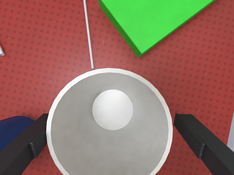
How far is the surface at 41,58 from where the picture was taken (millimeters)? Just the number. 175
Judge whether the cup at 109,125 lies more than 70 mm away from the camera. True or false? True
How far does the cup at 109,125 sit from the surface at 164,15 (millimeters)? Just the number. 162
